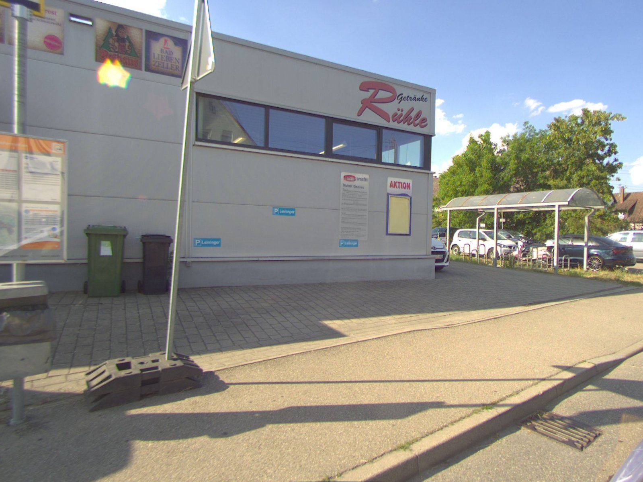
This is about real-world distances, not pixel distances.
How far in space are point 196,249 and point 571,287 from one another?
9.24 metres

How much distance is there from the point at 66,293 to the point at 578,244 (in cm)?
1753

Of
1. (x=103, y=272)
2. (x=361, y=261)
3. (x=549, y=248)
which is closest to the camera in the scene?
(x=103, y=272)

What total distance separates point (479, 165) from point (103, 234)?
39308mm

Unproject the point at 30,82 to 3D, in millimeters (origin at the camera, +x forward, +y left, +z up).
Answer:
(2821, 1995, 1050)

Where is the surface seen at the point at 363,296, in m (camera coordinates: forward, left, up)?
(7.39, -0.77, -0.99)

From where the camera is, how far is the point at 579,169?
108 ft

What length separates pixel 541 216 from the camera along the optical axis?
36077 mm

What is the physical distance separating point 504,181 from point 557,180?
15.3ft

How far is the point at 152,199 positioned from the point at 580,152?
3662 cm

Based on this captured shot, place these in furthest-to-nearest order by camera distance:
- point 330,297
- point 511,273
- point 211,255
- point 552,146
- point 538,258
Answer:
1. point 552,146
2. point 538,258
3. point 511,273
4. point 211,255
5. point 330,297

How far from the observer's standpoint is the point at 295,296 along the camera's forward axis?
22.8 feet

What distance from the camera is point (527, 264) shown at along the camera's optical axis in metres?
14.5

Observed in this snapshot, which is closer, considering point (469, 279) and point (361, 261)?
point (361, 261)

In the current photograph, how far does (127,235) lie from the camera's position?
7.05 m

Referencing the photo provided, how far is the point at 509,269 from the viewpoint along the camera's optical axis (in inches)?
529

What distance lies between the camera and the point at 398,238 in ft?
31.6

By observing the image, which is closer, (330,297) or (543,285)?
(330,297)

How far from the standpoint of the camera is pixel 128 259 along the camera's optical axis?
6.96 m

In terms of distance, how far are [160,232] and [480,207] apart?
16.5 meters

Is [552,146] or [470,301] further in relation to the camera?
[552,146]

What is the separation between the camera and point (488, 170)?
3549 cm

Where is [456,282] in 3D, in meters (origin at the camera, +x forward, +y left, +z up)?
(9.54, -3.28, -0.97)
